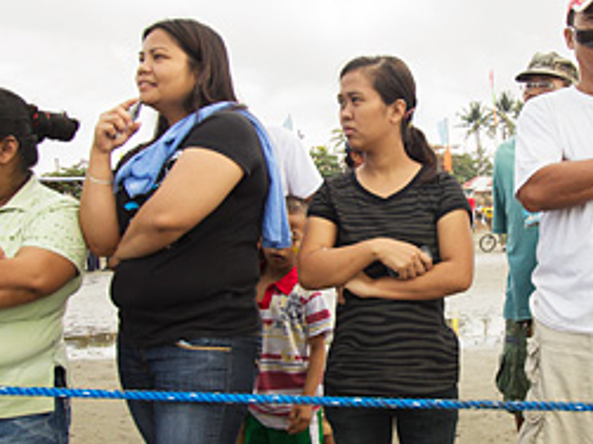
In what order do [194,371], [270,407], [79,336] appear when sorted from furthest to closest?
[79,336], [270,407], [194,371]

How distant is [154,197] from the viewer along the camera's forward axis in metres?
2.25

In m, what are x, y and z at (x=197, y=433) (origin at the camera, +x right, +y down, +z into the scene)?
(-0.29, 0.66, 2.28)

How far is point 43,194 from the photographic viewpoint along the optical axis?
264 cm

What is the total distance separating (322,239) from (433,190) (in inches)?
17.3

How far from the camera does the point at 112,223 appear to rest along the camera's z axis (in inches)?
97.5

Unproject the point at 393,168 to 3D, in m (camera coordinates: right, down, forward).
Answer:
(0.37, -0.19, 2.62)

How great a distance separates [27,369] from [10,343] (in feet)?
0.35

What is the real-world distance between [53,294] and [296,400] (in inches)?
35.7

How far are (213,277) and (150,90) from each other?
2.26ft

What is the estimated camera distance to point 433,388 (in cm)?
238

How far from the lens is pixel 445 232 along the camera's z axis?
98.1 inches

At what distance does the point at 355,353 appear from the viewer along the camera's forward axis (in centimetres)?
245

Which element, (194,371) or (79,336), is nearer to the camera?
(194,371)

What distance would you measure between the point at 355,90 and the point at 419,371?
3.30ft

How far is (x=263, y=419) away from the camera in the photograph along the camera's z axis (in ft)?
10.2

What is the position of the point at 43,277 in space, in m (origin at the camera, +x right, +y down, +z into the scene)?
(-0.75, 0.18, 2.38)

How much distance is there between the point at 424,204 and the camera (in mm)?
2533

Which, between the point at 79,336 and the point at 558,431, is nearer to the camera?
the point at 558,431

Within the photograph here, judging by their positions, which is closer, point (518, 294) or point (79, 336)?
point (518, 294)

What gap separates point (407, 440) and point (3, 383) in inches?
51.6

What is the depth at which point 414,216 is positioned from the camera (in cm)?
251

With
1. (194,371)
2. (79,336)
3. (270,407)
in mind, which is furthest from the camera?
(79,336)
